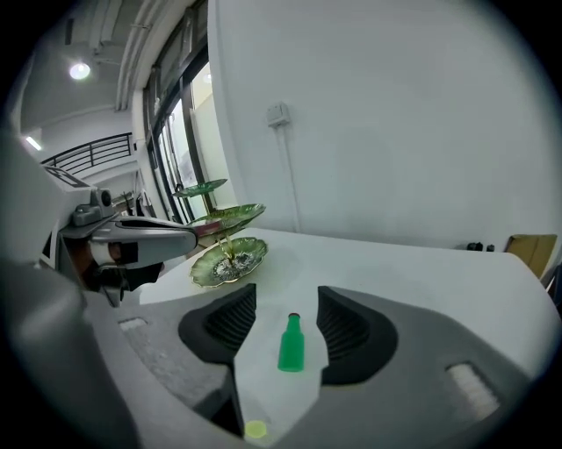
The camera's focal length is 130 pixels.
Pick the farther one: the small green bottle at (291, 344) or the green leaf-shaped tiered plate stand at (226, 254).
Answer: the green leaf-shaped tiered plate stand
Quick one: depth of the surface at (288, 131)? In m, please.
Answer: ~0.484 meters
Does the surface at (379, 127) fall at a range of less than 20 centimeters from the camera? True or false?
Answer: false
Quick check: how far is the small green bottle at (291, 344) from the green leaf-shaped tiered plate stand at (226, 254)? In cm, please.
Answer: ~30.9 centimeters
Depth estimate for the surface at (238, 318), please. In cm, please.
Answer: ~8.2 centimeters
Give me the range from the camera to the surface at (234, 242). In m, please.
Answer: ~0.478 meters
